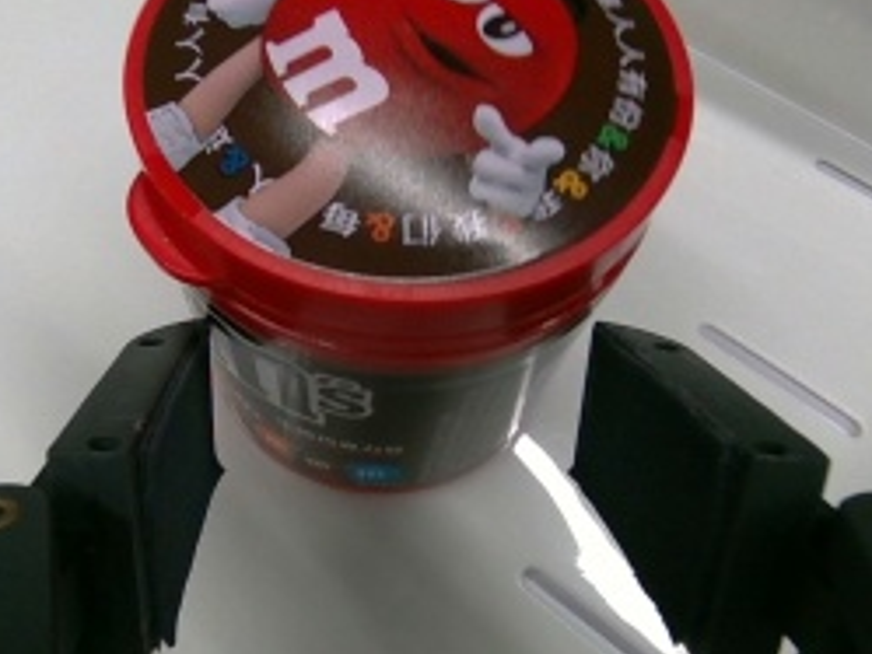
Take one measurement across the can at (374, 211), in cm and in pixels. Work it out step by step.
Physical size ≈ 5.8 cm
Opposite edges: (127, 211), (649, 211)
Size in the image = 649 − 127 = 522 px
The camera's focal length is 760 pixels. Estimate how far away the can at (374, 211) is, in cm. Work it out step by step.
Depth = focal length × physical size / size in the image = 760 × 5.8 / 522 = 8.4 cm
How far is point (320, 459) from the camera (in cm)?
12.9
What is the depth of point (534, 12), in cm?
9.7
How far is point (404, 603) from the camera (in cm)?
13.2
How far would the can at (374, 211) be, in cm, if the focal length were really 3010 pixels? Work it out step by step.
Depth = focal length × physical size / size in the image = 3010 × 5.8 / 522 = 33.4 cm
